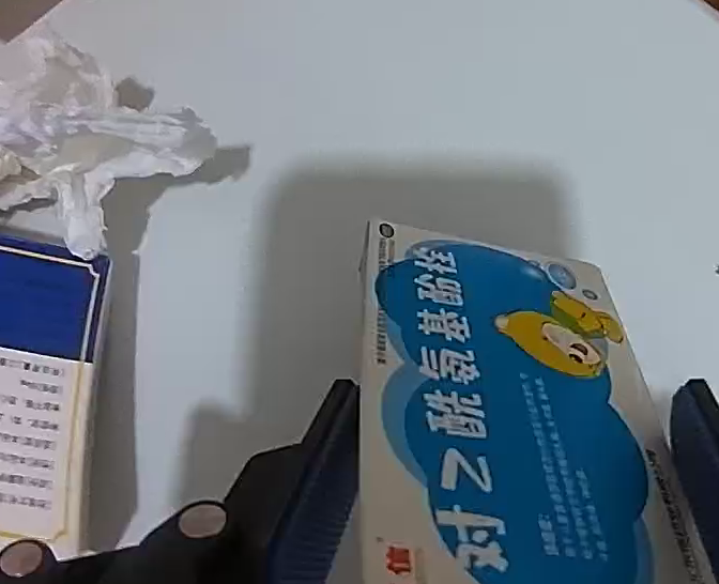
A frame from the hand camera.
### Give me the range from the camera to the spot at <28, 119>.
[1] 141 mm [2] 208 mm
1

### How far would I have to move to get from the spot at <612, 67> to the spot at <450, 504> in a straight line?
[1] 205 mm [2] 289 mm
1

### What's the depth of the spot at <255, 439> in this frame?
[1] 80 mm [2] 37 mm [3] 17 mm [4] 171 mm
4

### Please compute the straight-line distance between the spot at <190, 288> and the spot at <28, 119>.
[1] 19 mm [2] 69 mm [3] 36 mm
2

